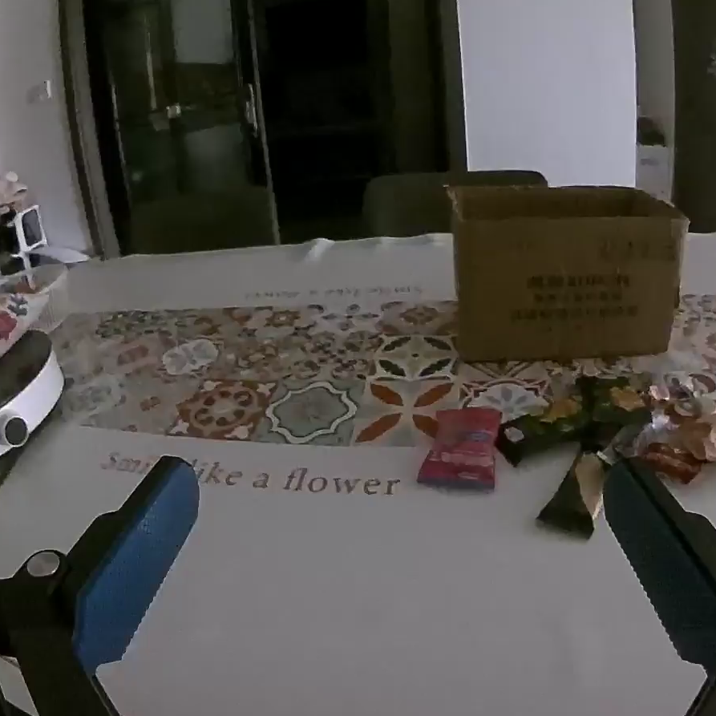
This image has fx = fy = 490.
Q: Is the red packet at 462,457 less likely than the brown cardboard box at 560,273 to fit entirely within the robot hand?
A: no
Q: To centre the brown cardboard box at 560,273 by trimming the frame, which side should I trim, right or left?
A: left
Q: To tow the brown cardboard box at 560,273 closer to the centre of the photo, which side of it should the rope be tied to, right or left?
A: left
